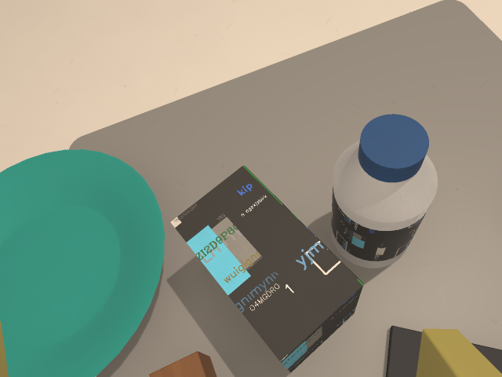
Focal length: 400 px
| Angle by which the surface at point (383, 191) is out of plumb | 32 degrees |
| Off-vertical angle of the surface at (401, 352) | 90 degrees |
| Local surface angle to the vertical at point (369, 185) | 32 degrees |
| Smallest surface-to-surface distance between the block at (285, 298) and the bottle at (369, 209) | 0.8 inches |
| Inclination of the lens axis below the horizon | 60 degrees |
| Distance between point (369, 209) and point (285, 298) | 2.4 inches |
